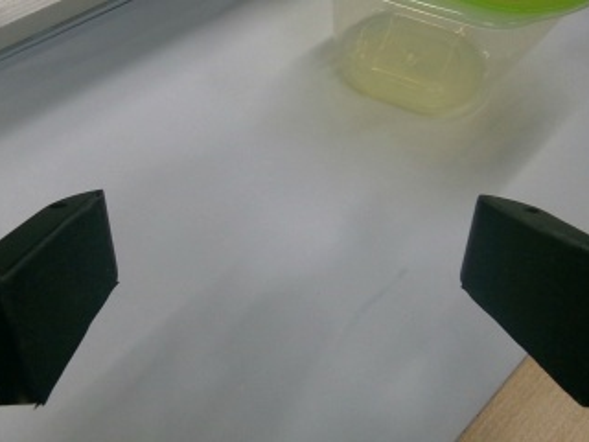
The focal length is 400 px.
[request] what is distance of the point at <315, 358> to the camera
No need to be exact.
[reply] 5 inches.
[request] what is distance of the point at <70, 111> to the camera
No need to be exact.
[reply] 7 inches.
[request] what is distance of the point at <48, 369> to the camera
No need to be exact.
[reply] 3 inches.
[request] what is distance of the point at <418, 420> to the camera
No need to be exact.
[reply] 5 inches.
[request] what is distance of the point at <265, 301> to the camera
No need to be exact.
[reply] 5 inches.
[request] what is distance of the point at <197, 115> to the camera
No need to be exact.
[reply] 7 inches.
